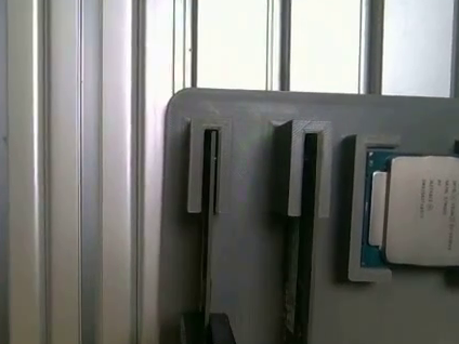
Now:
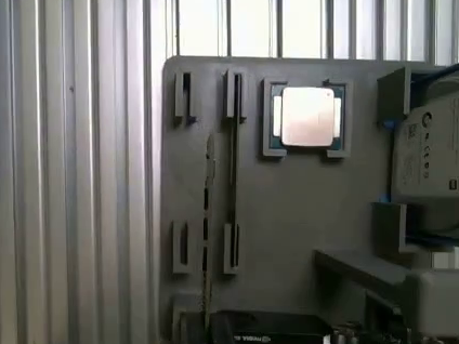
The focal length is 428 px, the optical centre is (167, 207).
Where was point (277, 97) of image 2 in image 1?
[379, 174]
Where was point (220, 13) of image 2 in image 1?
[270, 7]
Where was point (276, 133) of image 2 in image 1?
[375, 240]
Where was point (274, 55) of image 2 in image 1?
[365, 88]
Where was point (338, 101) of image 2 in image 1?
out of view
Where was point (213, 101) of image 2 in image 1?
[257, 167]
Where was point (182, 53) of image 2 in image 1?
[201, 83]
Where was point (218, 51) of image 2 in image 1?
[266, 79]
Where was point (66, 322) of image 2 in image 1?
out of view
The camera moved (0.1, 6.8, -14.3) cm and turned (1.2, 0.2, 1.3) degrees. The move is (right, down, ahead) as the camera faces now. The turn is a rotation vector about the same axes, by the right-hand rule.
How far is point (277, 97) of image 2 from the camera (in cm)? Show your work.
In image 1: (379, 174)
Lens distortion: small
Without the rotation = (379, 174) rotated by (-1.2, -0.2, -1.3) degrees = (376, 178)
Shift in x = 376 - 277 = 99 px
Pixels from centre = 376 - 167 = 209 px
Depth = (focal length * move right - pixels from centre * move ahead) / shift = (428 * 0.1 - 209 * (-14.3)) / 99 = (42.8 - (-2988.7)) / 99 = 3031.5 / 99 = 30.6 cm
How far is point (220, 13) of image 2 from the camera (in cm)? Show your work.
In image 1: (270, 7)
Lens distortion: small
Without the rotation = (270, 7) rotated by (-1.2, -0.2, -1.3) degrees = (263, 16)
Shift in x = 263 - 220 = 43 px
Pixels from centre = 263 - 167 = 96 px
Depth = (focal length * move right - pixels from centre * move ahead) / shift = (428 * 0.1 - 96 * (-14.3)) / 43 = (42.8 - (-1372.8)) / 43 = 1415.6 / 43 = 32.9 cm
